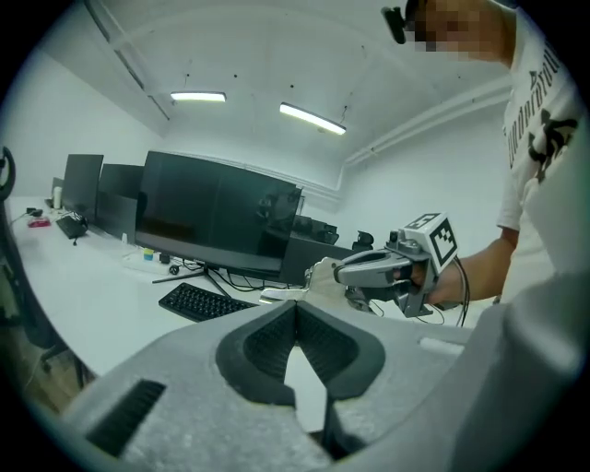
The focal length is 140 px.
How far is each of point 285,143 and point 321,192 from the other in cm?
155.3

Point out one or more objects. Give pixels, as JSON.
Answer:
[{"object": "metal clip", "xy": [288, 294]}]

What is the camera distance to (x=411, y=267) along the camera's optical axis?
15.5 centimetres

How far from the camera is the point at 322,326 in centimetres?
7.4

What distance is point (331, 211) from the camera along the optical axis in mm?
3907

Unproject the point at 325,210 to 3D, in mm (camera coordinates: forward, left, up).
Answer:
(3889, -875, 635)

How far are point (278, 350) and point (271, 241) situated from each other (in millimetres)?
444

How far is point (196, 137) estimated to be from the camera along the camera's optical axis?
9.029 ft

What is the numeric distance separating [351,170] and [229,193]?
3.792 meters

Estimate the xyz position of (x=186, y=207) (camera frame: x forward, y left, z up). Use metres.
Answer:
(0.413, 0.380, 0.088)

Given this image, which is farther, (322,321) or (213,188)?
(213,188)

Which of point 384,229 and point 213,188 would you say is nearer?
point 213,188

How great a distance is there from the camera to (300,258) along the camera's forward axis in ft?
2.200

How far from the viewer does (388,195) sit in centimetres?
223.5

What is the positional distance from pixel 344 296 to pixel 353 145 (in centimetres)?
384.3

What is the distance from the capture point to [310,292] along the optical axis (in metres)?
0.182

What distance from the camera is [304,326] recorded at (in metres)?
0.091

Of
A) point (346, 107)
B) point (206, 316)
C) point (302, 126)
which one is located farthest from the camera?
point (302, 126)
